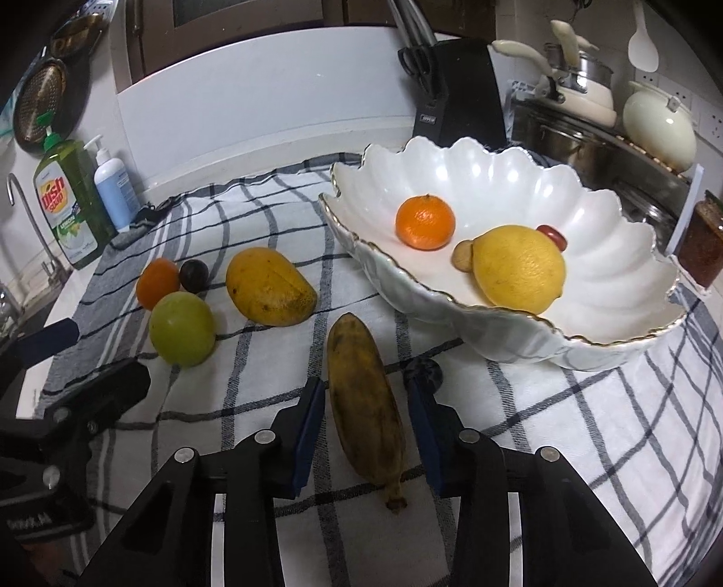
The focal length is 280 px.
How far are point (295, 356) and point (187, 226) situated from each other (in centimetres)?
27.9

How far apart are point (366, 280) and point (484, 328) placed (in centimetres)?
11.8

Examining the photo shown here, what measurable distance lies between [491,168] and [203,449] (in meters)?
0.36

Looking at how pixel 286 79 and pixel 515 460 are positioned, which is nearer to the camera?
pixel 515 460

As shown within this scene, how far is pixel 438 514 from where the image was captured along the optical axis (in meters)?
0.10

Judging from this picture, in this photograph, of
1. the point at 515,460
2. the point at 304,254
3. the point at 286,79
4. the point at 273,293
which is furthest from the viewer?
the point at 286,79

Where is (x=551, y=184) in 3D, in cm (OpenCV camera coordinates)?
(20.7, -14.0, 23.5)

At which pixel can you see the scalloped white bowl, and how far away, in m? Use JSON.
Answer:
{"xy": [587, 347], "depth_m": 0.084}

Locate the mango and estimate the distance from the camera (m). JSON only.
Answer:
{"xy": [269, 286], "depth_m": 0.166}

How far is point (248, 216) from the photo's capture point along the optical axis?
0.30 m

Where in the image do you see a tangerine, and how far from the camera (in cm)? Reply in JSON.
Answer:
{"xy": [424, 221], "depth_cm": 19.6}

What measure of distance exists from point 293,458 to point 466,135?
1.582 ft

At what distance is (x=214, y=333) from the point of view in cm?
16.6

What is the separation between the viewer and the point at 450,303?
0.340 feet

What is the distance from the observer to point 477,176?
0.871ft

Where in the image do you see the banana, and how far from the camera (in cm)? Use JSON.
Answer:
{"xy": [365, 406], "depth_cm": 11.7}

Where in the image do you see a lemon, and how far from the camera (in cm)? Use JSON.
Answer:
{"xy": [519, 269], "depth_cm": 13.6}

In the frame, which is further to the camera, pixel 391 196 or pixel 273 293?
pixel 391 196

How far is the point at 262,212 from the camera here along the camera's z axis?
11.68 inches

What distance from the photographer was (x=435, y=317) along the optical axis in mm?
126

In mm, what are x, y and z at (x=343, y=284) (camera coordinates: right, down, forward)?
(-17, -19, 205)

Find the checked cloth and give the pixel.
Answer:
(587,451)

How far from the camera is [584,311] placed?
0.16 meters
